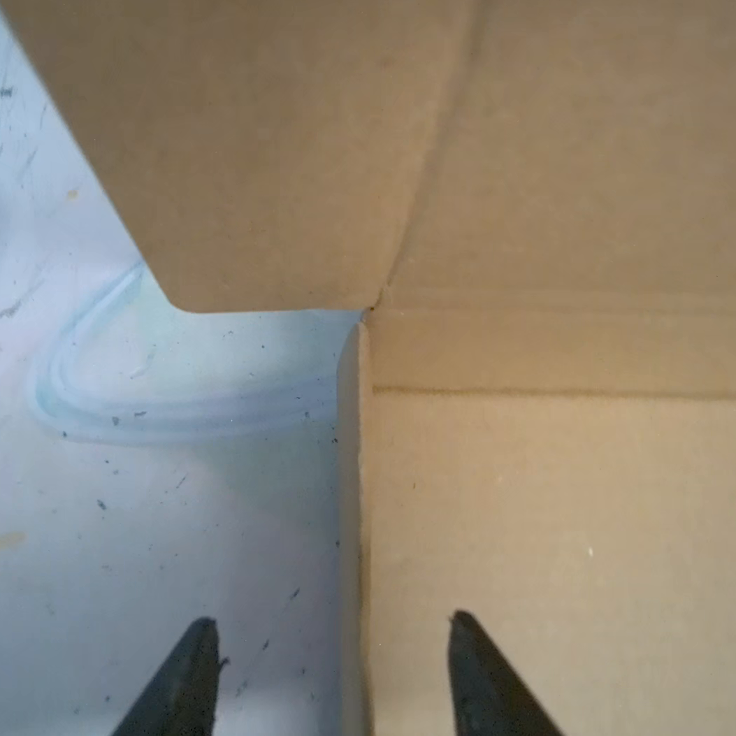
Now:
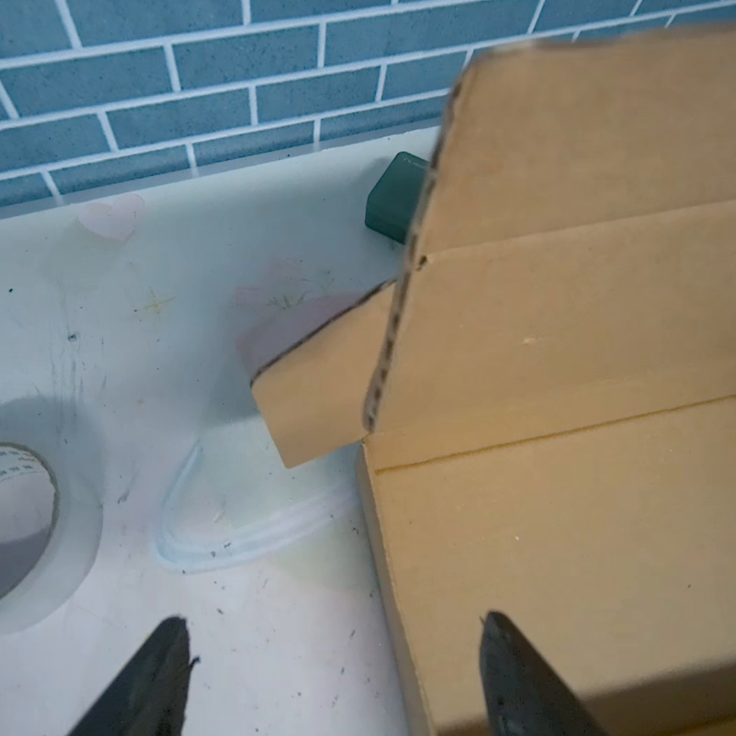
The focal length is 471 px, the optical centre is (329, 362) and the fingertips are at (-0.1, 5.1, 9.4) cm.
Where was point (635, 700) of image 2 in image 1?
out of view
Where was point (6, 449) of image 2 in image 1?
out of view
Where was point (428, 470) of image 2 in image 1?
[463, 406]
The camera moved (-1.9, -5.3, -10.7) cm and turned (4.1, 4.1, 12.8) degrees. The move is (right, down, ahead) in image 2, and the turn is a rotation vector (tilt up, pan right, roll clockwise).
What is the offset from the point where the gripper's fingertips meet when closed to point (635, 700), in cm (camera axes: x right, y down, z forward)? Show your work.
Same point in image 1: out of view, so can't triangulate
Depth ≈ 25.1 cm
Right of the camera ≈ 16.5 cm
Down from the camera ≈ 16.8 cm
From the fingertips = (right, down, depth) - fingertips = (16.5, 16.8, 25.1) - (-0.1, 5.1, 9.4) = (16.6, 11.7, 15.7) cm
Would the fingertips close on that exact spot? no
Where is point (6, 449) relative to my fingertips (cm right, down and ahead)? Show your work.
Same point in image 1: out of view, so can't triangulate
Depth ≈ 25.8 cm
Right of the camera ≈ -17.7 cm
Down from the camera ≈ 4.3 cm
From the fingertips = (right, down, depth) - fingertips = (-17.7, 4.3, 25.8) - (-0.1, 5.1, 9.4) = (-17.6, -0.8, 16.4) cm
Would the fingertips close on that exact spot? no
